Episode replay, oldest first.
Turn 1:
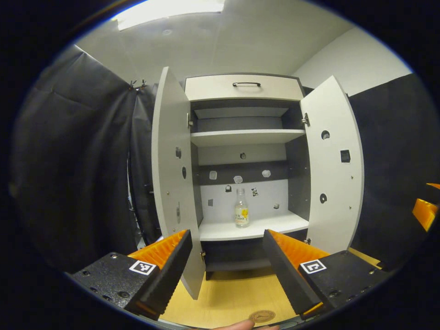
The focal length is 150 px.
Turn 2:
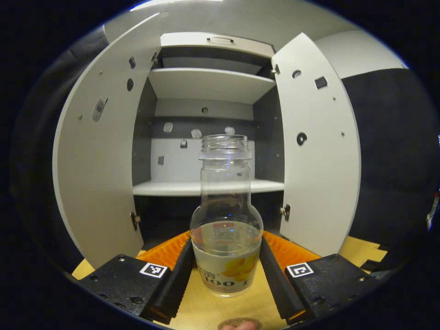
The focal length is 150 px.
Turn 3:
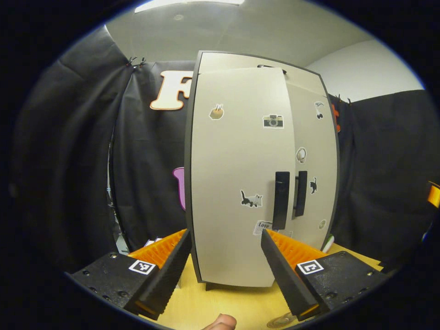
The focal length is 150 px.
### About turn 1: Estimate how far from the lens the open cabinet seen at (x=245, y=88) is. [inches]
20.1 inches or so.

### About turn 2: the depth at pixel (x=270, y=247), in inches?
3.9 inches from the camera.

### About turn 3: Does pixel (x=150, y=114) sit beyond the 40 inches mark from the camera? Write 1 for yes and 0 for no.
0

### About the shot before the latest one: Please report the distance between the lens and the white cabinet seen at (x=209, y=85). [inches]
19.8 inches from the camera.

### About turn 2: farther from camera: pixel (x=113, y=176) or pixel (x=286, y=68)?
Pixel (x=286, y=68) sits farther back.

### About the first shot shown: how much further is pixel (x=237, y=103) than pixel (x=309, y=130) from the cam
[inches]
Roughly 3.8 inches farther from the camera.

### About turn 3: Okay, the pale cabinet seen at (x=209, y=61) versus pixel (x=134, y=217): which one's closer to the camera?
The nearer one is the pale cabinet seen at (x=209, y=61).

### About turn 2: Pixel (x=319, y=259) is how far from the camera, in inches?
Close to 2.3 inches.

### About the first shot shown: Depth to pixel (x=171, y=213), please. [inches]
The camera is 11.1 inches from pixel (x=171, y=213).

